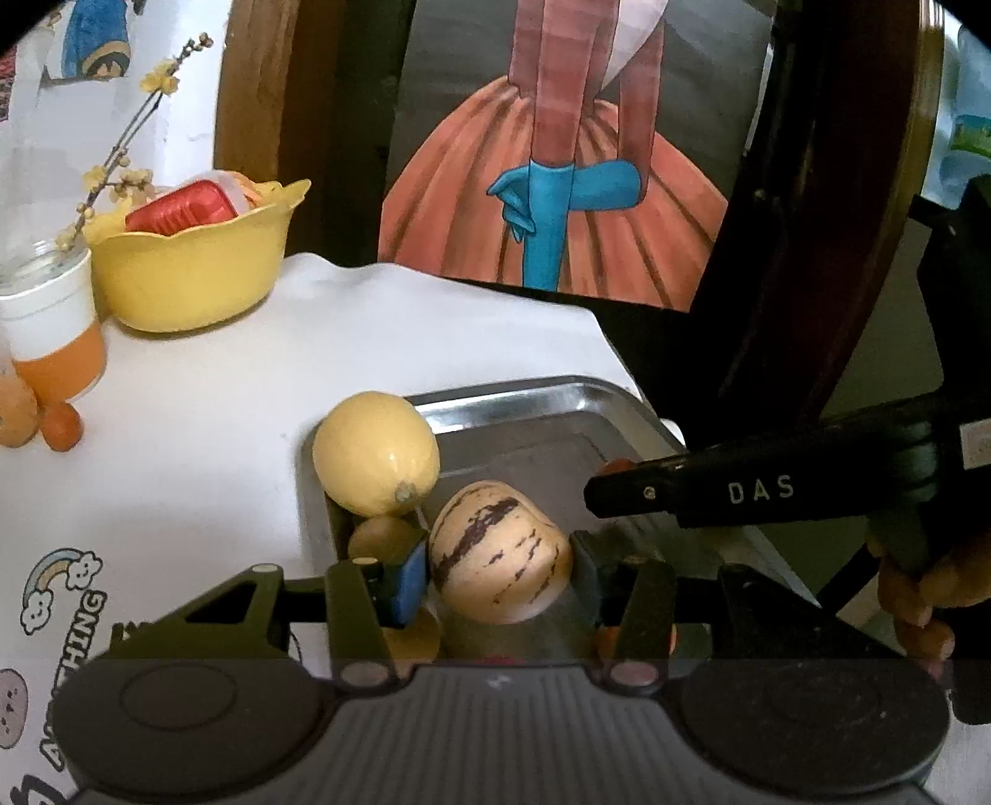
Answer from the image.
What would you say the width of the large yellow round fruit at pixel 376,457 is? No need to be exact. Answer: 5 centimeters
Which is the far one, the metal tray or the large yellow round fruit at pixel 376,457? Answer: the metal tray
